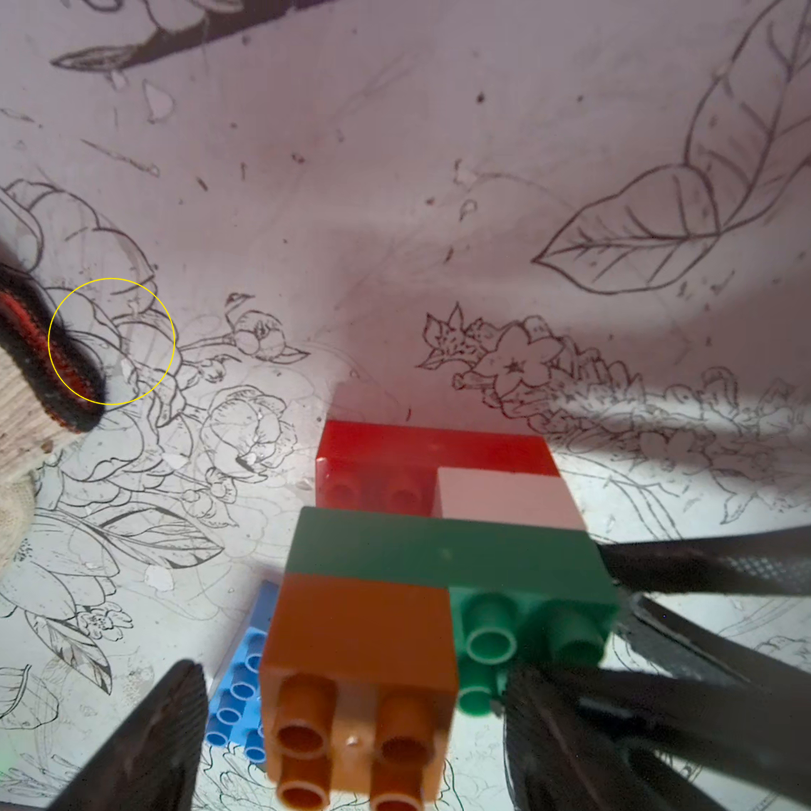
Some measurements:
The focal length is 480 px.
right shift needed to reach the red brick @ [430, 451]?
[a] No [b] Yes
b
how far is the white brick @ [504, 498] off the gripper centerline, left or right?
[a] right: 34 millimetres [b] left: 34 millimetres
a
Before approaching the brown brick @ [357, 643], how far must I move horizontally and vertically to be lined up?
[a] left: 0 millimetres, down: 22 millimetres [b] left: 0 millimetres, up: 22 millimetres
b
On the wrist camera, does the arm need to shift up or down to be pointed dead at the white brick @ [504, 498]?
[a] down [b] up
b
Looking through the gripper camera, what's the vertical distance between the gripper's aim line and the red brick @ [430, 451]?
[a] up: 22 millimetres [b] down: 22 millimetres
a
